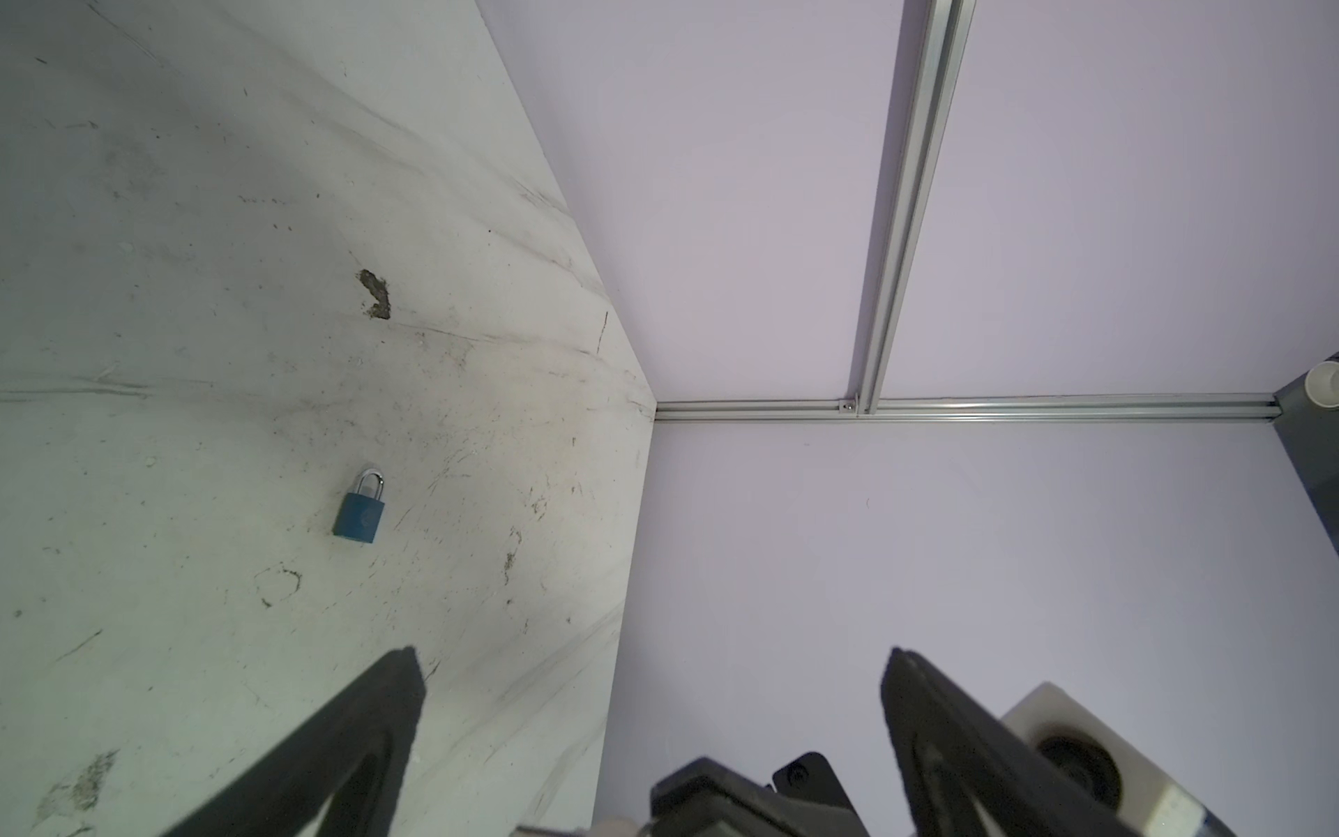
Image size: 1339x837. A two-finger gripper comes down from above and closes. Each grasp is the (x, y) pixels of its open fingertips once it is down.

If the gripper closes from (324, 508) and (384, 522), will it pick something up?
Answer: Yes

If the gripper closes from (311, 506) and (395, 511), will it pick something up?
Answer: Yes

